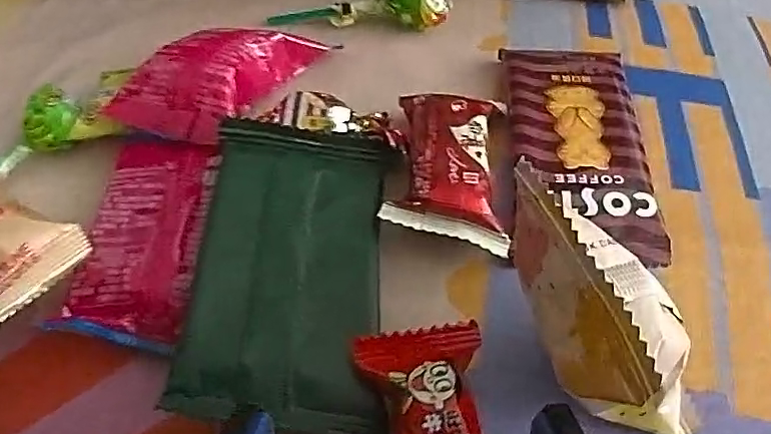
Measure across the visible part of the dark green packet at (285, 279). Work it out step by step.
Actual span ≈ 4.6 cm
Endpoints: (197, 267), (379, 293)
Span in pixels = √((379 - 197)² + (293 - 267)²) = 184 px
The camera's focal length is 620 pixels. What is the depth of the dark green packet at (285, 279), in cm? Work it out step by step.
Distance from the camera = focal length · actual span / span in pixels = 620 · 4.6 / 184 = 15.5 cm
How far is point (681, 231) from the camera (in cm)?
17.1
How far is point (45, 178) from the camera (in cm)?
20.2
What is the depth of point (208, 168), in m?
0.176
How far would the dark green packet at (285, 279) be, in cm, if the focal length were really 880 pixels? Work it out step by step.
Distance from the camera = focal length · actual span / span in pixels = 880 · 4.6 / 184 = 22.0 cm
